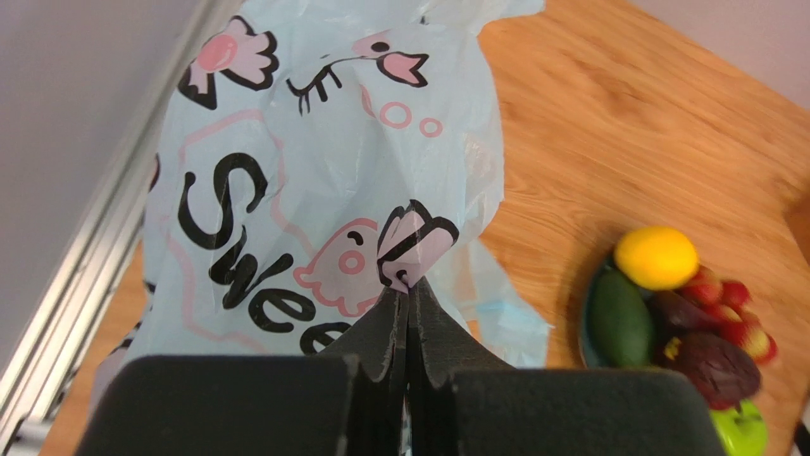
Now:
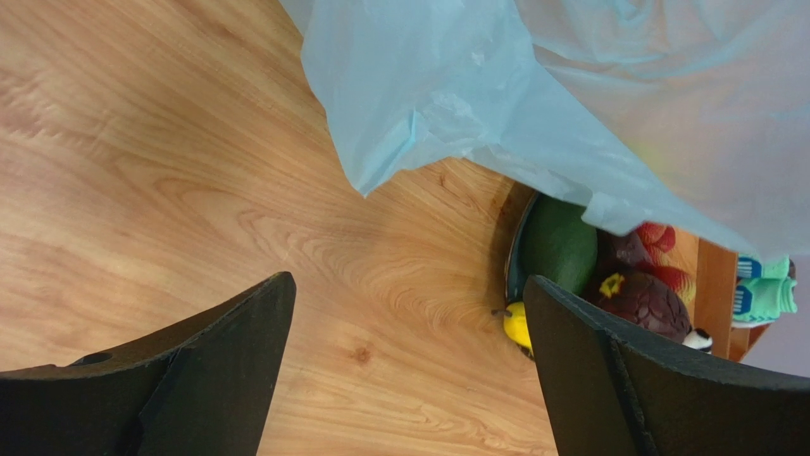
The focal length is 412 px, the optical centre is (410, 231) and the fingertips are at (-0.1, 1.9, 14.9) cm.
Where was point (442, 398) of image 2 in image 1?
out of view
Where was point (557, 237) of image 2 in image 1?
[611, 317]
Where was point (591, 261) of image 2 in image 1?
[648, 332]
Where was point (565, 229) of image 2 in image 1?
[616, 309]
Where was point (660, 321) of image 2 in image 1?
[721, 371]
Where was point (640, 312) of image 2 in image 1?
[700, 366]
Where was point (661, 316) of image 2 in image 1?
[720, 367]
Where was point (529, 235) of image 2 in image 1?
[593, 318]
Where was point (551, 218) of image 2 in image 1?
[603, 302]
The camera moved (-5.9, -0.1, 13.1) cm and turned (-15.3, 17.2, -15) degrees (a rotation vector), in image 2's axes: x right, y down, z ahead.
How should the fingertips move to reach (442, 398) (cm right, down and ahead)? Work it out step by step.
Same point in image 1: out of view, so can't triangulate
Depth ≈ 35.4 cm
Right of the camera = (x - centre x) * depth / focal length = (442 - 410) * 35.4 / 412 = 2.7 cm
Down from the camera = (y - centre y) * depth / focal length = (398 - 231) * 35.4 / 412 = 14.3 cm
Offset = (right, down, depth) - fingertips = (2.7, 14.3, 35.4) - (-0.1, 1.9, 14.9) = (2.8, 12.4, 20.5) cm
Would the fingertips close on that exact spot? no
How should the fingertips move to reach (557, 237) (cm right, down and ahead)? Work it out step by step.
Same point in image 1: (611, 317)
Lens distortion: small
Corrected for the turn = (611, 317) rotated by (15.3, -17.2, 15) degrees = (459, 232)
Shift in x = 459 - 557 = -98 px
Pixels from centre = 459 - 410 = 49 px
Depth = (focal length * move right - pixels from centre * move ahead) / shift = (412 * (-5.9) - 49 * 13.1) / (-98) = (-2430.8 - 641.9) / (-98) = -3072.7 / (-98) = 31.4 cm
Right of the camera = (x - centre x) * depth / focal length = (557 - 410) * 31.4 / 412 = 11.2 cm
Down from the camera = (y - centre y) * depth / focal length = (237 - 231) * 31.4 / 412 = 0.5 cm
Offset = (right, down, depth) - fingertips = (11.2, 0.5, 31.4) - (-0.1, 1.9, 14.9) = (11.3, -1.4, 16.5) cm
Would the fingertips close on that exact spot? no
